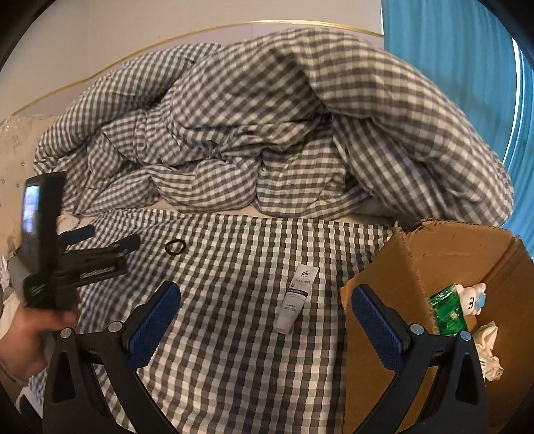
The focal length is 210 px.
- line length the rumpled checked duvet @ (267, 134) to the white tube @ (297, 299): 25.7 cm
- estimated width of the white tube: 2.9 cm
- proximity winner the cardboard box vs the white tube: the cardboard box
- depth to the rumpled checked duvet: 31.5 cm
